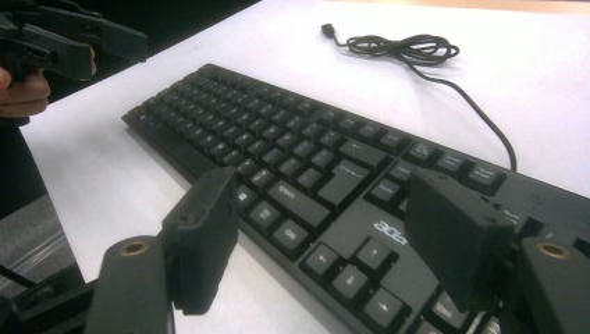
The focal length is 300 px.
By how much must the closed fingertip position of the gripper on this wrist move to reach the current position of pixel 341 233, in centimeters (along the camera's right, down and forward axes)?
(1.8, 3.1, 5.8)

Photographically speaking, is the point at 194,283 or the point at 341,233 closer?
the point at 194,283

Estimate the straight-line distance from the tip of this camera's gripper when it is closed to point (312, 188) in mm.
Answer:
85

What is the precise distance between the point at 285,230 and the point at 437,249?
0.107 m

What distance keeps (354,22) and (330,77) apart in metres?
0.154

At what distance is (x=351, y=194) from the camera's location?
18.6 cm

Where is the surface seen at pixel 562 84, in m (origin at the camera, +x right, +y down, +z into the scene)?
(0.218, -0.067, 0.244)

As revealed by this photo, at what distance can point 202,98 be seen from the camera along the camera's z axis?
32.0 centimetres

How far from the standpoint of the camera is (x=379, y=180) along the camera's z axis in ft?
0.621

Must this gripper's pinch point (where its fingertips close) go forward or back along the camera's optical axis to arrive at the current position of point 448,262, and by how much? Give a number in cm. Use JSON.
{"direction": "back", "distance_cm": 3.7}

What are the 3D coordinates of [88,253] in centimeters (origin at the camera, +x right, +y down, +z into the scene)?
(-15.4, 6.5, 22.4)

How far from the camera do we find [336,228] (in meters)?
0.173

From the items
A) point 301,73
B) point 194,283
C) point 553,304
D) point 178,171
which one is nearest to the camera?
point 553,304

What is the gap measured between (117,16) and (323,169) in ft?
1.662

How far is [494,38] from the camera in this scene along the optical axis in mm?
320

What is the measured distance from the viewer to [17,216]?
4.186 ft

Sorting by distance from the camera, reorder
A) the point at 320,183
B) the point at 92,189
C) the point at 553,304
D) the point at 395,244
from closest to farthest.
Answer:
the point at 553,304 → the point at 395,244 → the point at 320,183 → the point at 92,189

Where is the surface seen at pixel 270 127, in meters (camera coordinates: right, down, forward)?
(-0.020, -0.033, 0.252)

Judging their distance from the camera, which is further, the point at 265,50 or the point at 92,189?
the point at 265,50

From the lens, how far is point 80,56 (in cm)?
20.0

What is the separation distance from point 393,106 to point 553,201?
14.7cm

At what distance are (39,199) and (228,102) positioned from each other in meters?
1.486

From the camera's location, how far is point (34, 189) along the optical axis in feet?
3.867

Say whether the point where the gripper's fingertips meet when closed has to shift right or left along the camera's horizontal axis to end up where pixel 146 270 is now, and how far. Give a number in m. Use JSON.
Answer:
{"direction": "left", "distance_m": 0.038}

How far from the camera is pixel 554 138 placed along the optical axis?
20.7 centimetres

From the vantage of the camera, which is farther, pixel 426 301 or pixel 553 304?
pixel 426 301

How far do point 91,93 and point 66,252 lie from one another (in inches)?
36.44
